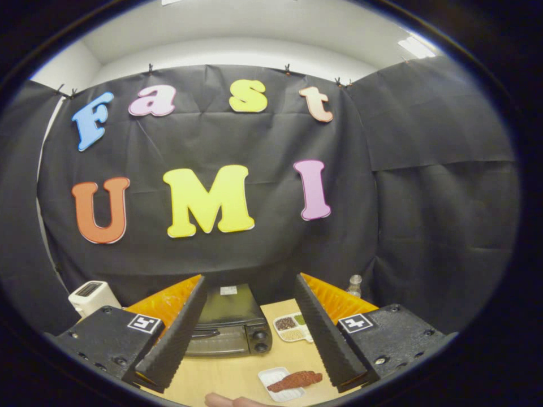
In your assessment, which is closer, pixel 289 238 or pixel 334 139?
pixel 289 238

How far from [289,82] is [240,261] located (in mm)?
1174

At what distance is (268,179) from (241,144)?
0.21 metres

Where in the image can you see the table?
[231,376]

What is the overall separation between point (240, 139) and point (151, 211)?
1.670 feet

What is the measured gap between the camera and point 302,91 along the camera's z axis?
0.87 meters

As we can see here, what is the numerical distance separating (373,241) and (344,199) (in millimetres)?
359

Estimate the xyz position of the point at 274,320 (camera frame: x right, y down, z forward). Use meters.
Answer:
(0.023, 0.495, 0.541)

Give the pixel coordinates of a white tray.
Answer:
[276,377]

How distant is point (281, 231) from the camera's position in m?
0.77

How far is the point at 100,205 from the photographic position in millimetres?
501

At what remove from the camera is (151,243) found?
58.6 centimetres

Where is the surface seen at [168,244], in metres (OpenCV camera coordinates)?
(-0.397, 0.184, 0.613)

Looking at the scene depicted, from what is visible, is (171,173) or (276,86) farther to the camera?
(276,86)

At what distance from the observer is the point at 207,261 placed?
66.1cm

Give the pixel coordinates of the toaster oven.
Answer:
[228, 328]

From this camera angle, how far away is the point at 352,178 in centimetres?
91.8

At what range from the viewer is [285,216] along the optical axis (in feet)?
2.57

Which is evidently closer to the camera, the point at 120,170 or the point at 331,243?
the point at 120,170

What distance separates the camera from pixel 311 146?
860 millimetres
